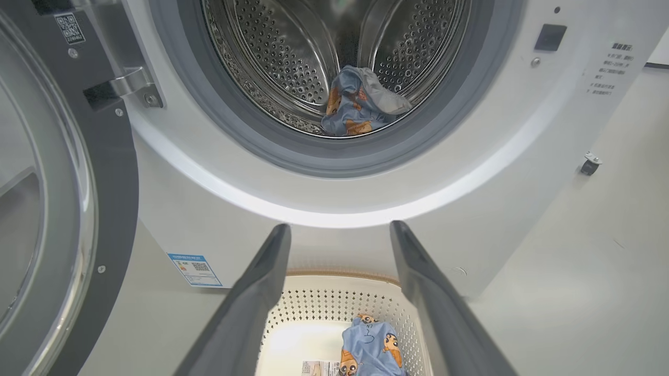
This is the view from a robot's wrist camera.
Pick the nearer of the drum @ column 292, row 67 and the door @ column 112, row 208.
The door
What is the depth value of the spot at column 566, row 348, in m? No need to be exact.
0.48 m
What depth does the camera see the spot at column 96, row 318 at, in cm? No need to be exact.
22 cm
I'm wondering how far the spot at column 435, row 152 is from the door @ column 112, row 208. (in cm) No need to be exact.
34 cm
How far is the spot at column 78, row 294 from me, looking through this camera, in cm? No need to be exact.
20 cm
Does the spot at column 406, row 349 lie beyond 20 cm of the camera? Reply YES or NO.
YES
